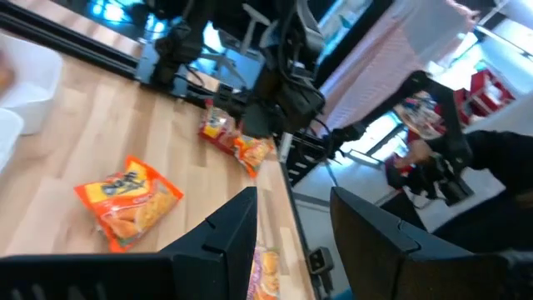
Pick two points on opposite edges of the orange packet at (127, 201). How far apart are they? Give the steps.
Actual span ~ 13.5 cm
Opposite edges: (97, 220), (167, 179)
Span in the image = sqrt((167 - 97)**2 + (220 - 179)**2) = 81 px
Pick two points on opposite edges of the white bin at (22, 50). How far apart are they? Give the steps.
Actual span ~ 15.2 cm
Opposite edges: (31, 42), (31, 133)
Span in the image = 133 - 42 = 91 px
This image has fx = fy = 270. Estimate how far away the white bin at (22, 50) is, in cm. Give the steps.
Depth = focal length * actual span / span in the image = 270 * 15.2 / 91 = 45.1 cm
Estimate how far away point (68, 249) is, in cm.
35.6
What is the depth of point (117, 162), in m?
0.49
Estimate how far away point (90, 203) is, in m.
0.38
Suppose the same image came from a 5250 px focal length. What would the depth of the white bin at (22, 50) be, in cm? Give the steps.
Depth = focal length * actual span / span in the image = 5250 * 15.2 / 91 = 876.9 cm
